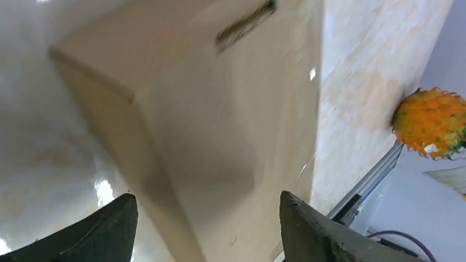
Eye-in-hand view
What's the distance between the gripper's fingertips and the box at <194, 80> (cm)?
7.0cm
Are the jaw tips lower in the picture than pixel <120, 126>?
yes
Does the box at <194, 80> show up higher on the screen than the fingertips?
yes
